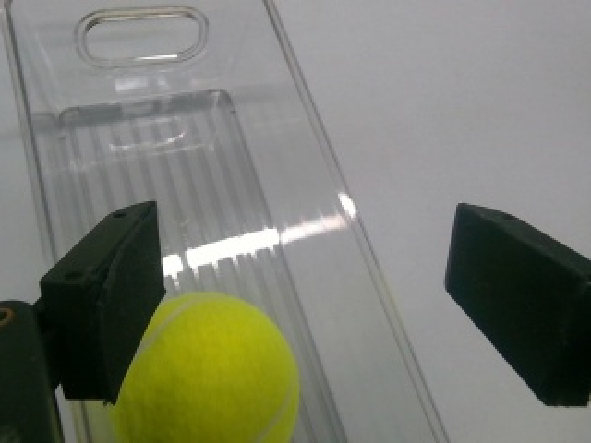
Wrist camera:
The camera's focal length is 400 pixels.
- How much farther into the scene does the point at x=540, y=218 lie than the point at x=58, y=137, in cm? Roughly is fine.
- 8 cm
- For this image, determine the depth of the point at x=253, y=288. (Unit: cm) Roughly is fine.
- 20 cm
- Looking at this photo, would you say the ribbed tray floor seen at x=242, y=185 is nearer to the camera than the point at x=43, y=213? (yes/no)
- no
